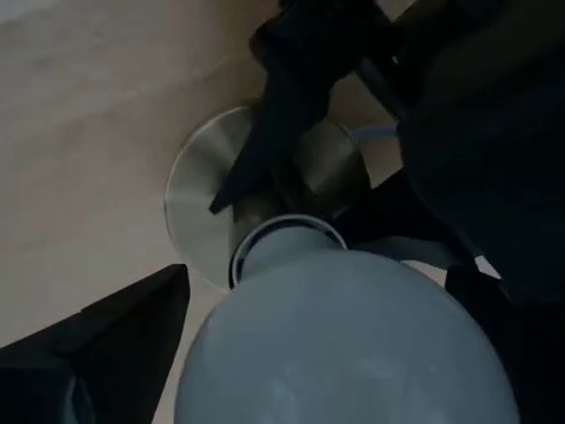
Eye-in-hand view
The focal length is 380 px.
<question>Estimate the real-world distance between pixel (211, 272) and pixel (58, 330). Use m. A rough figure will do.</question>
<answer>0.13 metres.</answer>
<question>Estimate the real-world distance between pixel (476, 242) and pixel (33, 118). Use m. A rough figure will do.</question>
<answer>0.18 metres.</answer>
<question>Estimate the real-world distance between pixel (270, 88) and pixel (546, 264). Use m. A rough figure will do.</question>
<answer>0.08 metres.</answer>
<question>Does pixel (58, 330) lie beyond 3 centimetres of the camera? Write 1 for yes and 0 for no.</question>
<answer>1</answer>
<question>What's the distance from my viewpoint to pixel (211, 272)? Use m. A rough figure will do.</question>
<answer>0.19 metres.</answer>
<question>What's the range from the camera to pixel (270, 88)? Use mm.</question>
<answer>115 millimetres.</answer>
